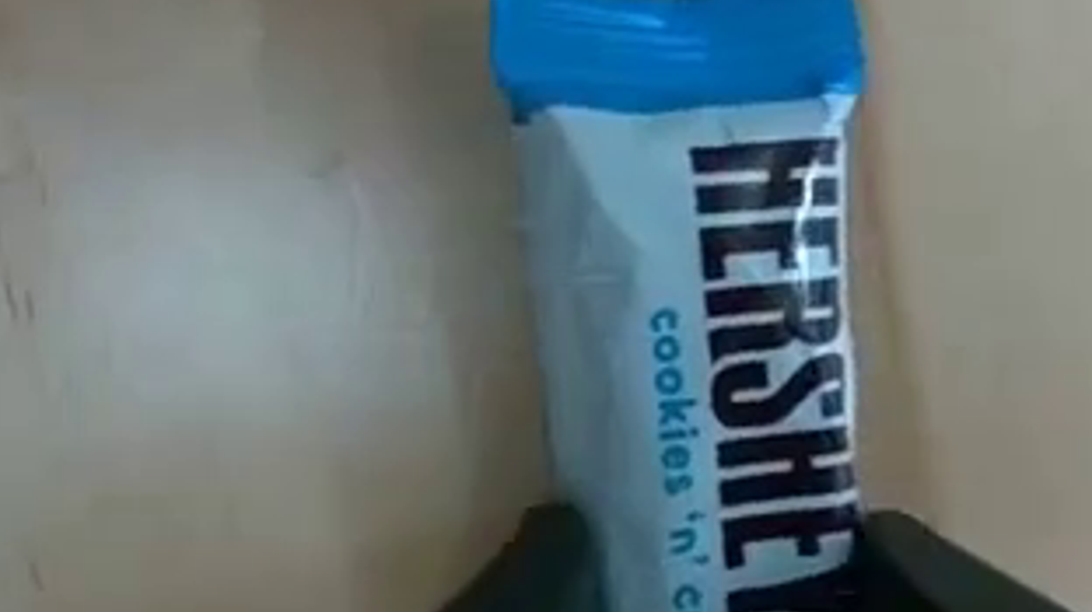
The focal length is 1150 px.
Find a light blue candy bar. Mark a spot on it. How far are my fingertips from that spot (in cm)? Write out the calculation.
Where the fingertips would meet: at (749, 577), depth ≈ 10.9 cm
Light blue candy bar: at (715, 459), depth ≈ 8.6 cm
Ahead = object depth - fingertip depth = 8.6 - 10.9 = -2.3 cm
Right of the fingertips ≈ -0.5 cm
Down from the fingertips ≈ -1.3 cm
Straight-line distance = √(ahead² + right² + down²) = √((-2.3)² + (-0.5)² + (-1.3)²) = 2.7 cm
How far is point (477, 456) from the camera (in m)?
0.094
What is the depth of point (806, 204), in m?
0.084
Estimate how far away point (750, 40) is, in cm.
8.3
